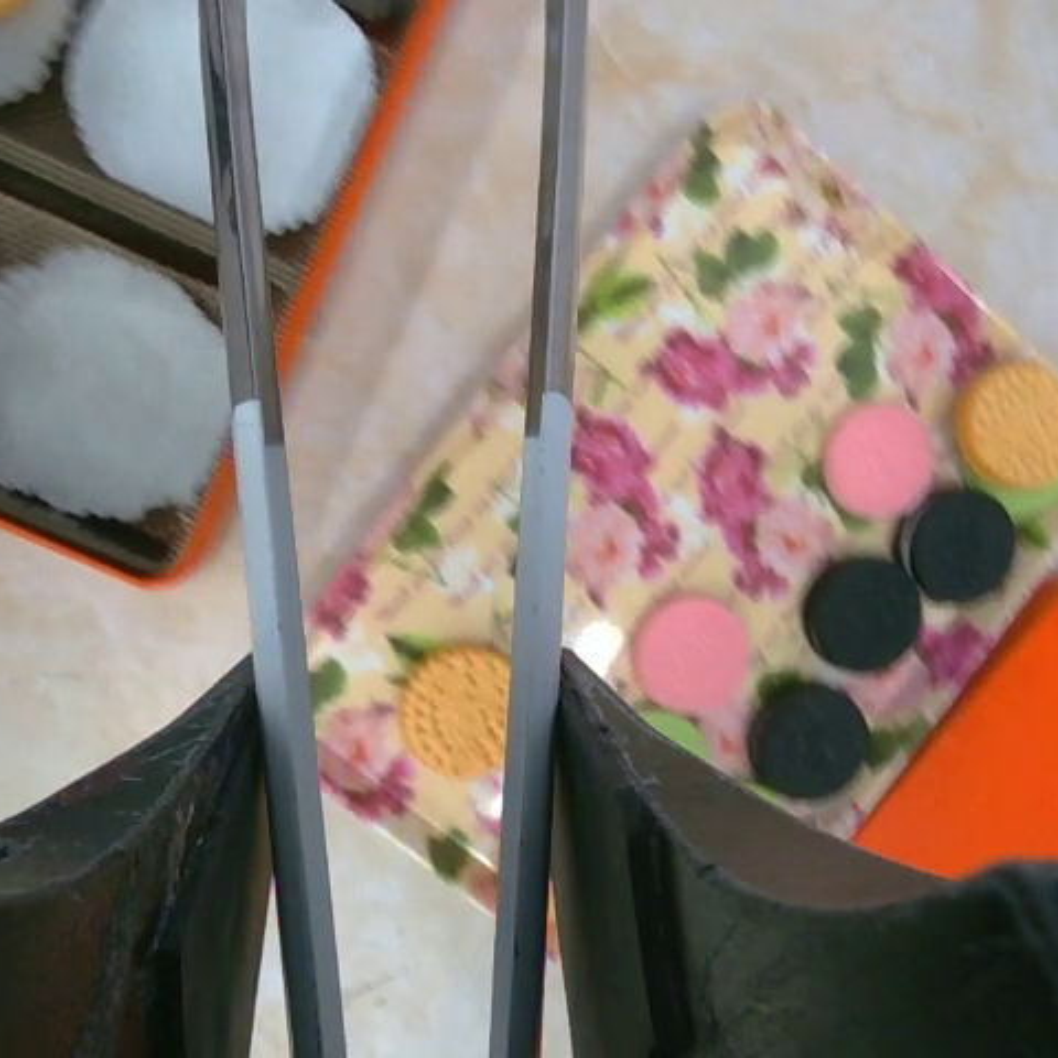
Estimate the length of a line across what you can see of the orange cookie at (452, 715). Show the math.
Real size ≈ 4.7 cm
Opposite edges: (448, 777), (458, 647)
Apparent size = √((458 - 448)² + (777 - 647)²) = 130 px
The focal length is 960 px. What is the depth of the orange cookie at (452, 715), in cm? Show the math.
Depth = focal length × real size / apparent size = 960 × 4.7 / 130 = 34.7 cm
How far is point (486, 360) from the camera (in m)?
0.355
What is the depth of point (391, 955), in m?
0.357
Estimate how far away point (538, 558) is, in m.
0.128
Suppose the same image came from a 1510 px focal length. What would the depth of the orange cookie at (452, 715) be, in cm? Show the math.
Depth = focal length × real size / apparent size = 1510 × 4.7 / 130 = 54.6 cm
